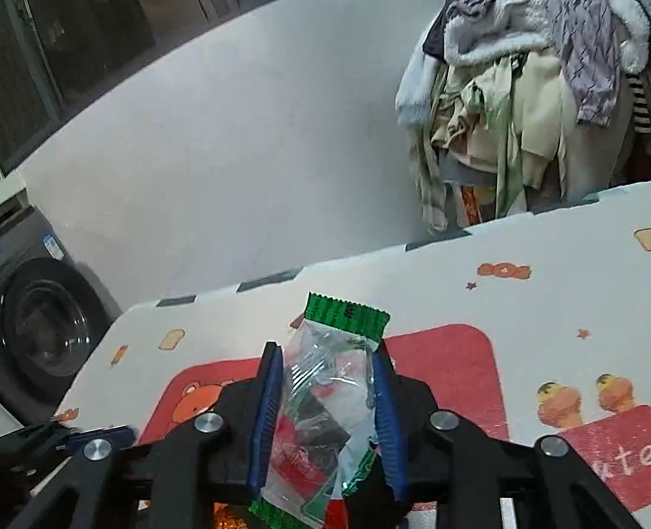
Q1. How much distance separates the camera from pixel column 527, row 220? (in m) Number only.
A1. 0.416

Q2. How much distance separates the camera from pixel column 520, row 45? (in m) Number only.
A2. 0.539

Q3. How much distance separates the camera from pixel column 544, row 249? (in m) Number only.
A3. 0.361

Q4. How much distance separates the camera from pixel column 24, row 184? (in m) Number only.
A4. 1.001

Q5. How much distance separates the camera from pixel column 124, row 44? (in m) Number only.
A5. 0.989

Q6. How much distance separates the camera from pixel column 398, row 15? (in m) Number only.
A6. 0.889

